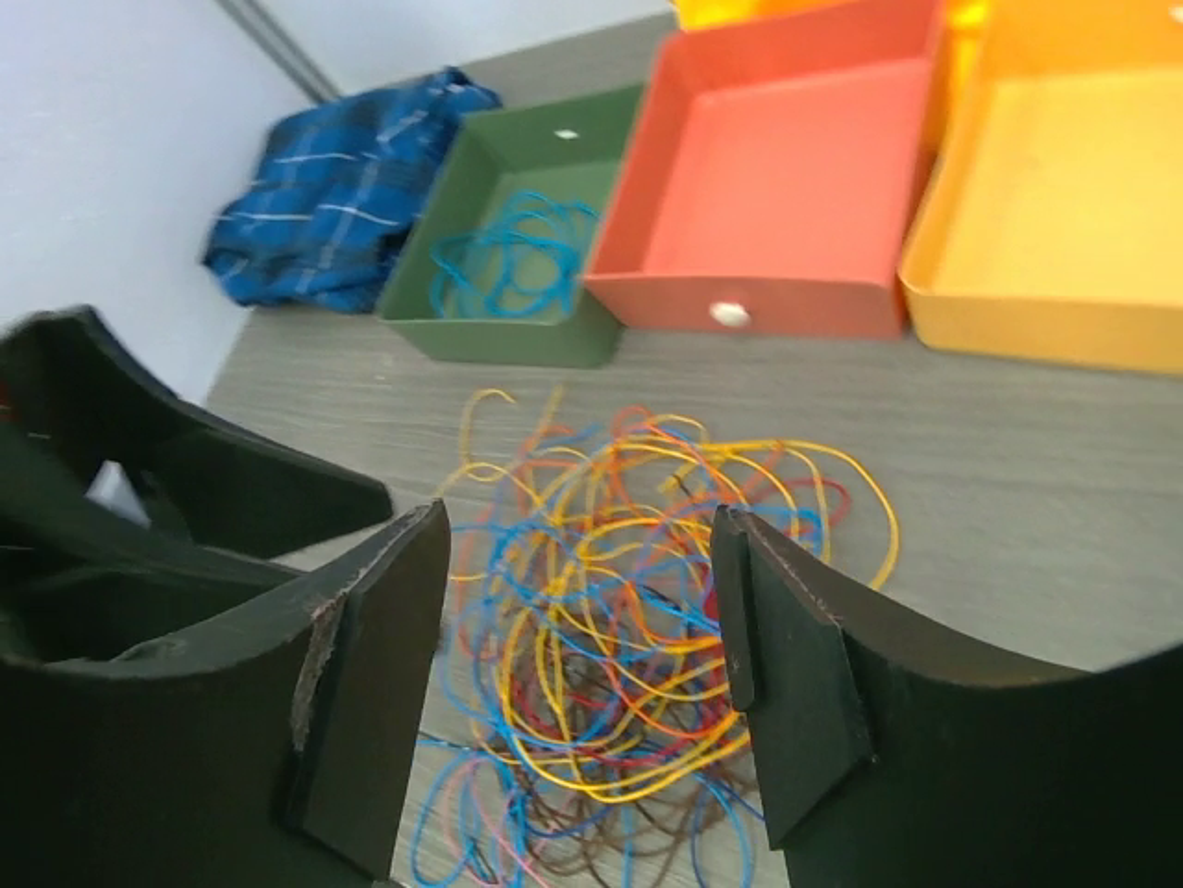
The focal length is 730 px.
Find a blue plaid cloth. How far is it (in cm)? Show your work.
Pixel: (318, 230)
Opposite edges: (268, 304), (404, 88)
Size in the image = √((404 − 268)² + (304 − 88)²) = 255 px
Physical size ≈ 25.5 cm
Distance = focal length × physical size ÷ size in the image = 730 × 25.5 ÷ 255 = 73.0 cm
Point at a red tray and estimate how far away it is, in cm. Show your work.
Pixel: (779, 161)
Opposite edges: (627, 156), (928, 170)
Size in the image = √((928 − 627)² + (170 − 156)²) = 301 px
Physical size ≈ 18.8 cm
Distance = focal length × physical size ÷ size in the image = 730 × 18.8 ÷ 301 = 45.6 cm
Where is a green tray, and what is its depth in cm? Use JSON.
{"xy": [561, 148], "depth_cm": 59.0}
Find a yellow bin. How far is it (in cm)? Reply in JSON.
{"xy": [1045, 254], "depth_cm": 38.2}
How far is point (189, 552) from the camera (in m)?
0.160
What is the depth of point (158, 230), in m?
0.740
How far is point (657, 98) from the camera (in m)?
0.491
